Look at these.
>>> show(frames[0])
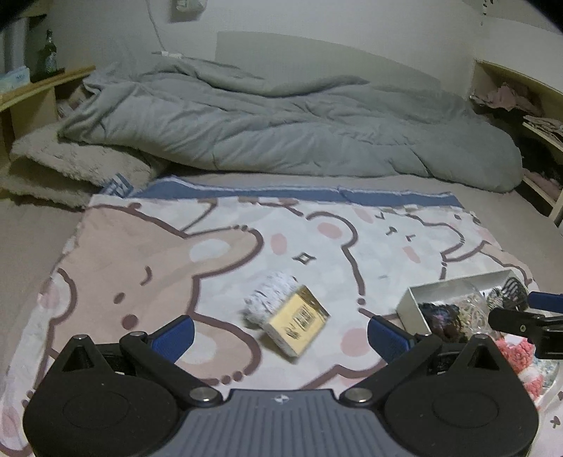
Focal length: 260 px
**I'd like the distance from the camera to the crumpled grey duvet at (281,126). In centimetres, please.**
About 67.0 centimetres

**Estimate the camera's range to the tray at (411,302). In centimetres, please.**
About 32.7 centimetres

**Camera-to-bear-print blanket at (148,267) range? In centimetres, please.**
About 37.8 centimetres

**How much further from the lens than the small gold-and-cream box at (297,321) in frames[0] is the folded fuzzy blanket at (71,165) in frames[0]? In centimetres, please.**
About 12.5 centimetres

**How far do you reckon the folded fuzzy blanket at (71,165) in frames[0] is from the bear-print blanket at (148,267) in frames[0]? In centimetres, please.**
About 34.9 centimetres

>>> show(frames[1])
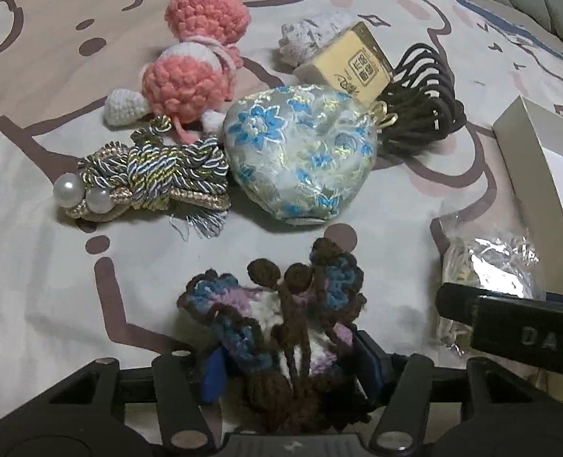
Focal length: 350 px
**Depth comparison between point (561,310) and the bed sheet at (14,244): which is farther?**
The bed sheet at (14,244)

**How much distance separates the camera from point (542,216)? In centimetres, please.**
About 22.6 centimetres

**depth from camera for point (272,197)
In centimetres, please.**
About 18.3 centimetres

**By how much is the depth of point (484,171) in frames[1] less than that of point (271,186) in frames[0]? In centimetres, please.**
35.0 centimetres

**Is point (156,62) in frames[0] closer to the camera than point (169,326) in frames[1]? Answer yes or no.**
No

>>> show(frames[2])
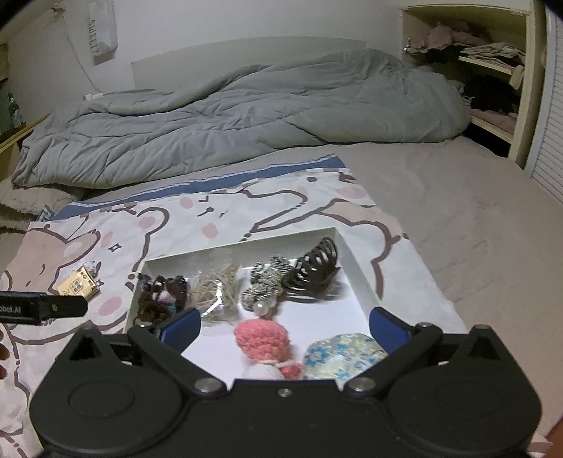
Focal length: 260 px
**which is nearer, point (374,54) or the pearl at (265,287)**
The pearl at (265,287)

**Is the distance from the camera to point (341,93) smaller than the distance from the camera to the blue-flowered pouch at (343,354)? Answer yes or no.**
No

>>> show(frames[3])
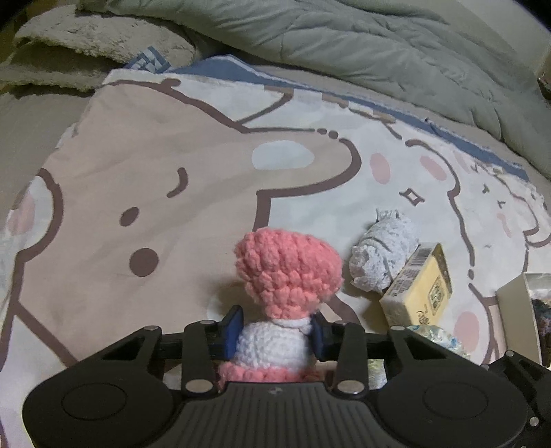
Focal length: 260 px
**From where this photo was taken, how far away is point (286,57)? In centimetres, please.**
About 39.2 centimetres

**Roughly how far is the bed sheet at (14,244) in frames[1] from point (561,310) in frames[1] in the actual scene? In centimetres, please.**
About 26.1 centimetres

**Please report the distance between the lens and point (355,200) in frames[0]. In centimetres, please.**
About 59.0 centimetres

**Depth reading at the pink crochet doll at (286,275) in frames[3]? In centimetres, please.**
About 12.8 centimetres

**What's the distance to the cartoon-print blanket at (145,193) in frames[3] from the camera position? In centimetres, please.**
About 21.2 centimetres

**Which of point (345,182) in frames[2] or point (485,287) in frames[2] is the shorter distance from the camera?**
Point (485,287) in frames[2]

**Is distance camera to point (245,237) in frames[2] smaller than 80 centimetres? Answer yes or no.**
Yes

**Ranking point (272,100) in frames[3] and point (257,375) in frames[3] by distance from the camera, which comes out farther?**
Point (272,100) in frames[3]

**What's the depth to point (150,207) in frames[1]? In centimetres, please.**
About 18.1 centimetres

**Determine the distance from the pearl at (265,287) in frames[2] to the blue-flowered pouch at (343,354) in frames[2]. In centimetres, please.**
About 13.7 centimetres

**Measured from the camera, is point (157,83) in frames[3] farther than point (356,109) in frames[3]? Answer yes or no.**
No

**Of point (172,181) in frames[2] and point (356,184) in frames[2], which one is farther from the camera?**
Point (172,181) in frames[2]

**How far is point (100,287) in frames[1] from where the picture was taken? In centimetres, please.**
About 16.8 centimetres

